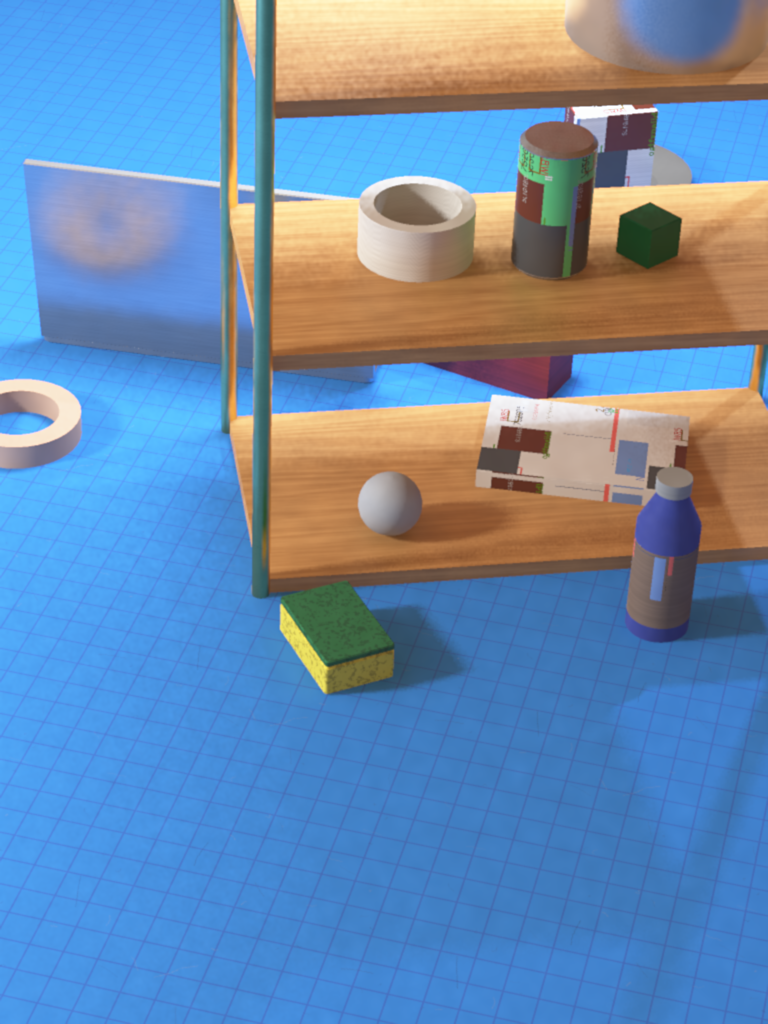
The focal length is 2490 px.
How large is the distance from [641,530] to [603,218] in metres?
0.319

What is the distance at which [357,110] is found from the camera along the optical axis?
1.905m

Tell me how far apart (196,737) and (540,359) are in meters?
0.598

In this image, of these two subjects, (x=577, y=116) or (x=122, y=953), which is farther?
(x=577, y=116)

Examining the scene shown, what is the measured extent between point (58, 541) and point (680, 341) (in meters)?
0.577

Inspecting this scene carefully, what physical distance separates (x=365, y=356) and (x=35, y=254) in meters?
0.506

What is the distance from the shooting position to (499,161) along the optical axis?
2.833m

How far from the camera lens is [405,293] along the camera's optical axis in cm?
211.0

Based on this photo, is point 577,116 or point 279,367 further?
point 577,116

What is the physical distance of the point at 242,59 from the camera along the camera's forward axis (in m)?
3.027

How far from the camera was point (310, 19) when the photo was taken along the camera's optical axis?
201.3 centimetres

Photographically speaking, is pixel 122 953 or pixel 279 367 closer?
pixel 122 953

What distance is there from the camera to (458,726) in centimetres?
202.4

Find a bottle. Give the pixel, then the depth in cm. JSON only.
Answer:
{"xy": [664, 560], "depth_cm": 207.3}

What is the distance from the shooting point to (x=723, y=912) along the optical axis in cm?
186.0

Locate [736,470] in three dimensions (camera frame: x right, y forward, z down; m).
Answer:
(0.327, 2.314, -0.038)

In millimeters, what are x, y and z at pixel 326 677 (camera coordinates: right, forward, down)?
(-47, 2038, 135)

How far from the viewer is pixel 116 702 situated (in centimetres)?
203.3
